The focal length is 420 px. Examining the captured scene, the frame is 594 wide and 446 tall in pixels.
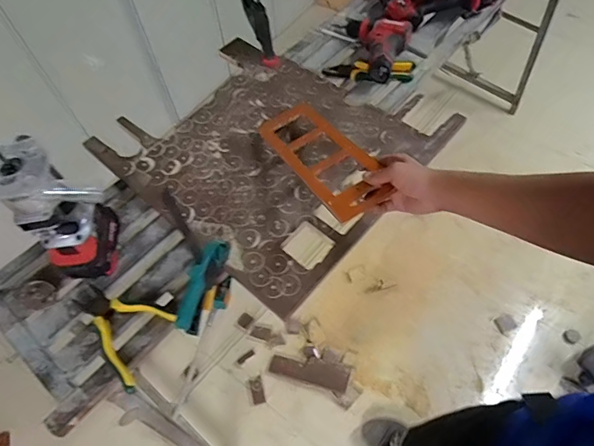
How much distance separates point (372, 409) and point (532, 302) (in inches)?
29.09

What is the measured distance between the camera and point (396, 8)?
99.1 cm

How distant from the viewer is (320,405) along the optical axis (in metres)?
1.425

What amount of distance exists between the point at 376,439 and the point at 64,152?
4.933ft

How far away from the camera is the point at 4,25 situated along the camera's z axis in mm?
1356

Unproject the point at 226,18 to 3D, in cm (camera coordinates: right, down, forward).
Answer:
(-32.7, -95.3, 196.2)

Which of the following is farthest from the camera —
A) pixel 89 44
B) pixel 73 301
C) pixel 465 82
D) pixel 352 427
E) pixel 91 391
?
pixel 465 82

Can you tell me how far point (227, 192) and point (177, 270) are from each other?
0.165m

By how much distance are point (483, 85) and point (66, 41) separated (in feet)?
6.066

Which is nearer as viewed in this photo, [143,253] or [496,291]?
[143,253]

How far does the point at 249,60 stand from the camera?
953 mm

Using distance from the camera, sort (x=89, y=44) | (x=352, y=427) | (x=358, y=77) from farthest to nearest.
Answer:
(x=89, y=44), (x=352, y=427), (x=358, y=77)

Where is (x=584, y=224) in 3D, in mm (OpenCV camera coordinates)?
(285, 1, 418)

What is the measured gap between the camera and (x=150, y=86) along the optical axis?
1.826m

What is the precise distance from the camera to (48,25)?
1.460m

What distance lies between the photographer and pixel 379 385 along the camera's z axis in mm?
1444

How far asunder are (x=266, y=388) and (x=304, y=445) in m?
0.218

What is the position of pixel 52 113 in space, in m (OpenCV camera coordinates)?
(-0.896, -0.401, 1.545)

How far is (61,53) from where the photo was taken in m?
1.521

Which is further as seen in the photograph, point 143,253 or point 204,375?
point 204,375

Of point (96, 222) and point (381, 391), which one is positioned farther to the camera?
point (381, 391)

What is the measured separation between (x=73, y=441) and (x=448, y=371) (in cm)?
127.0

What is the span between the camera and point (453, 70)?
211.7cm
